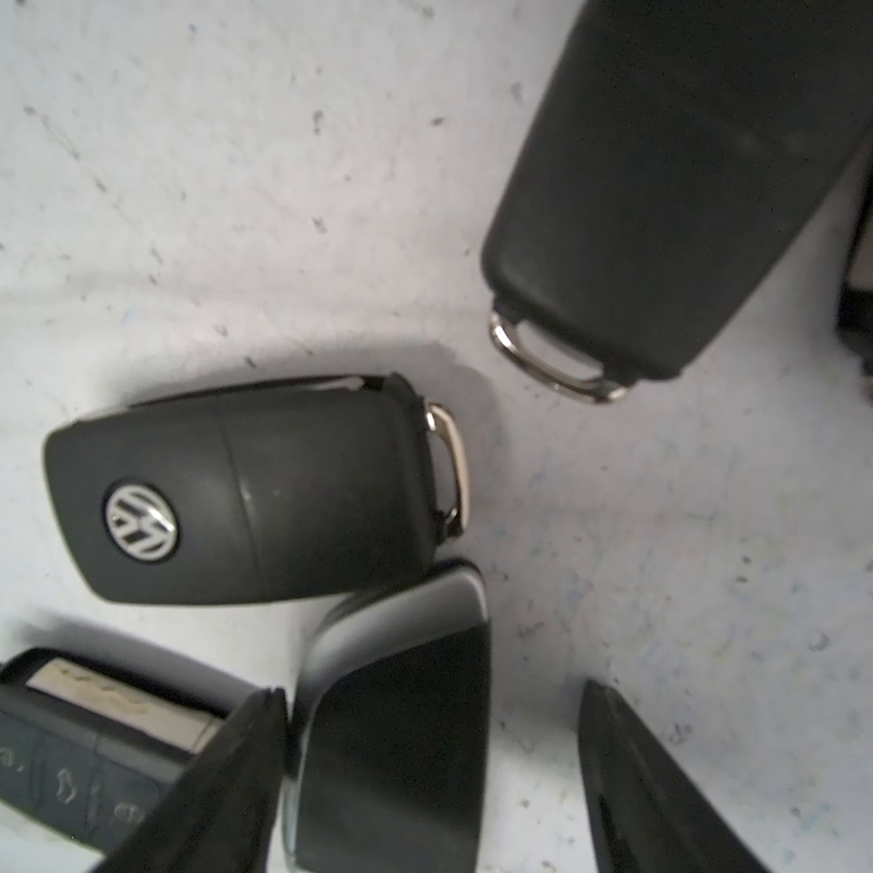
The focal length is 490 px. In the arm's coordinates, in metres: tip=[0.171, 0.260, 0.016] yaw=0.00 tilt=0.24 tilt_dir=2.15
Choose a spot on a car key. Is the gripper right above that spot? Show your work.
Car key: at (396, 727)
Spot straight below the gripper: (441, 715)
Gap right in the image ≈ -0.006 m
Gap up in the image ≈ 0.008 m (measured in the arm's xy plane; from this camera angle, the point appears below the landing spot)
Image right, in the arm's axes = (cos(yaw), sin(yaw)) = (cos(0.00), sin(0.00)) = (1.000, 0.000)
Image up, in the arm's axes = (-sin(yaw), cos(yaw)) = (0.000, 1.000)
Move = gap right · image right + gap up · image up = -0.006 · (1.000, 0.000) + 0.008 · (0.000, 1.000) = (-0.006, 0.008) m
New position = tip + move = (0.171, 0.260) + (-0.006, 0.008) = (0.165, 0.268) m
Length of the move = √((-0.006)² + 0.008²) = 0.010 m
Lined up (within 0.02 m)? 0.010 < 0.02, so yes
